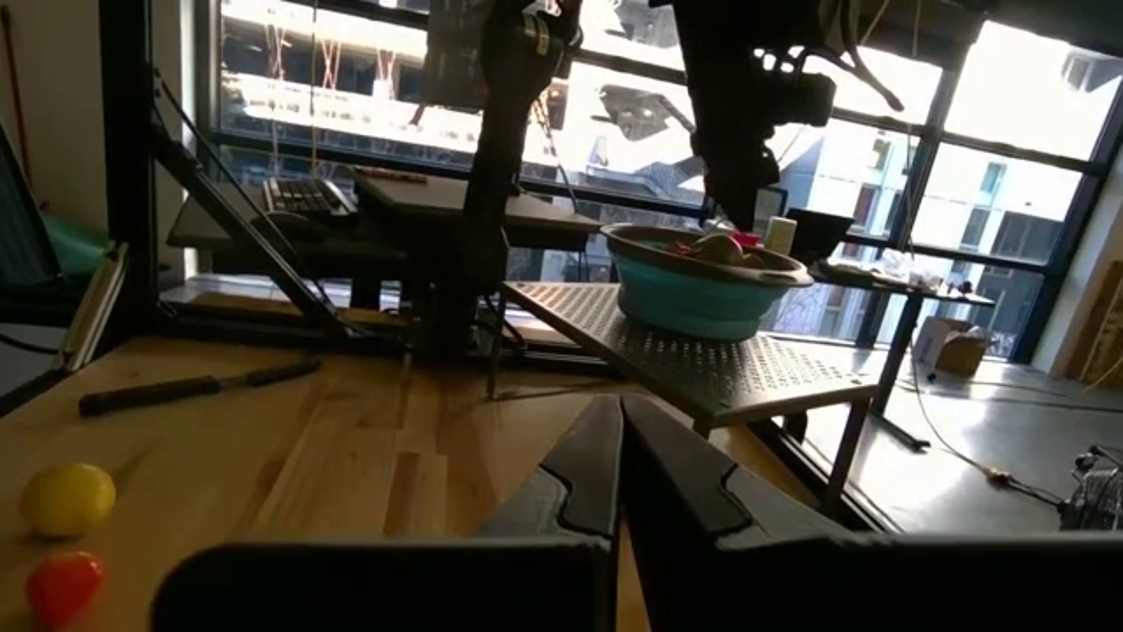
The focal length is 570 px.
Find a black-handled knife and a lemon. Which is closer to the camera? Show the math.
Black-handled knife: at (158, 394), depth ≈ 52.2 cm
Lemon: at (67, 501), depth ≈ 34.5 cm
Comparison: 34.5 < 52.2
Answer: lemon
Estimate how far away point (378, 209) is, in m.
1.105
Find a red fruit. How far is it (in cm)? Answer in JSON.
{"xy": [64, 580], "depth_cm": 29.9}
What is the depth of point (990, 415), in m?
3.531
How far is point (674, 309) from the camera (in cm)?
50.3
